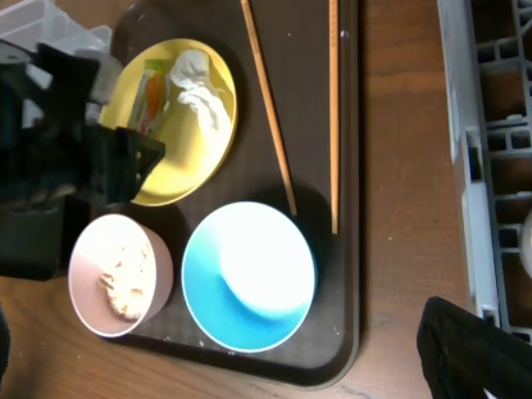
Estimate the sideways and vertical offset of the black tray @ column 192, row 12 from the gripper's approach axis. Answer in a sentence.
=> The gripper should go 17 mm to the left and 53 mm up.
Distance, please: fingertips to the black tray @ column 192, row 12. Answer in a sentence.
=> The gap between the jaw tips and the black tray @ column 192, row 12 is about 441 mm.
